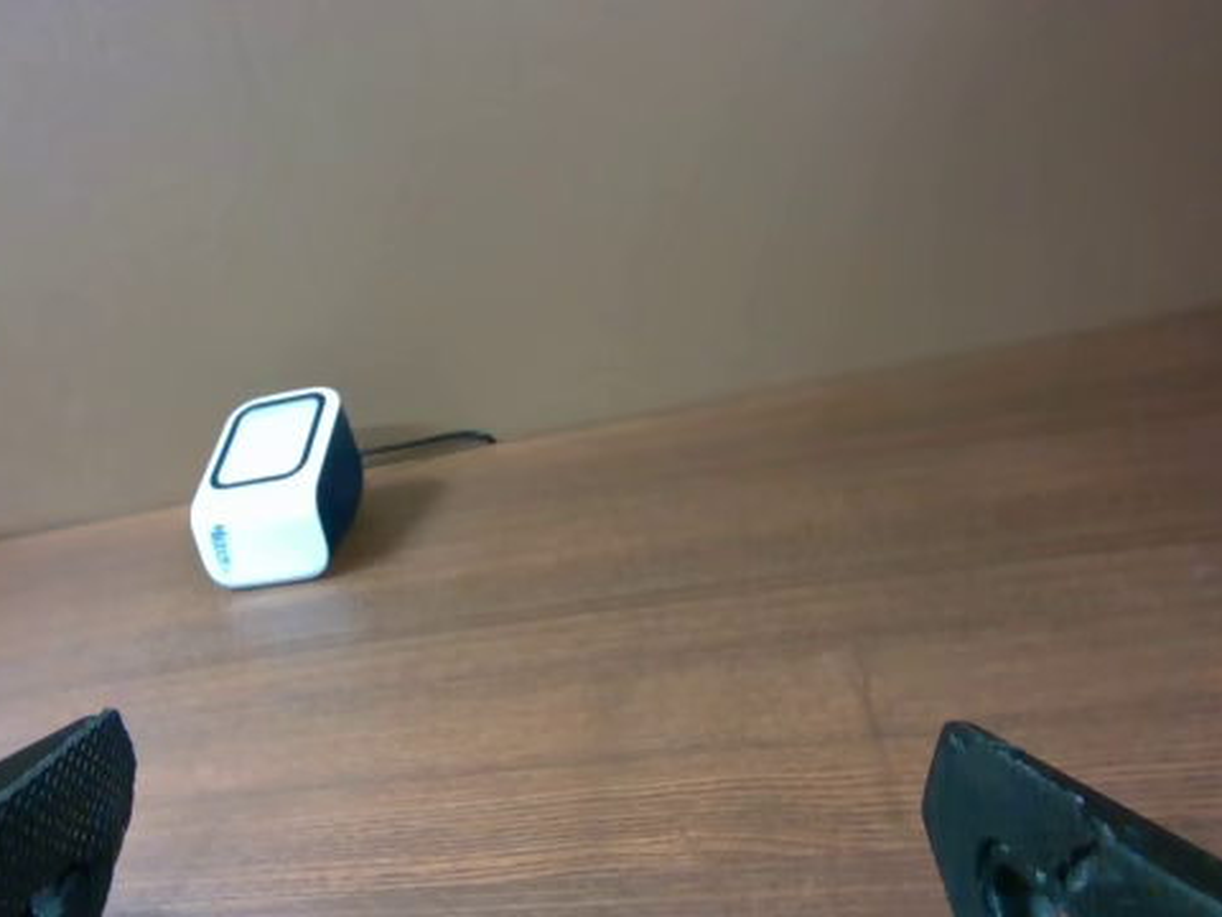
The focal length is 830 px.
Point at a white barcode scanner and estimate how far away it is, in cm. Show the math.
Position in the image: (278, 492)
Edges: (195, 502), (363, 474)
Apparent size = √((363 − 195)² + (502 − 474)²) = 170 px
Real size ≈ 11.5 cm
Distance = focal length × real size ÷ apparent size = 830 × 11.5 ÷ 170 = 56.1 cm
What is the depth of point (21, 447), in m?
0.688
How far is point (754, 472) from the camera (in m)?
0.509
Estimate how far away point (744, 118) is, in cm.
52.7
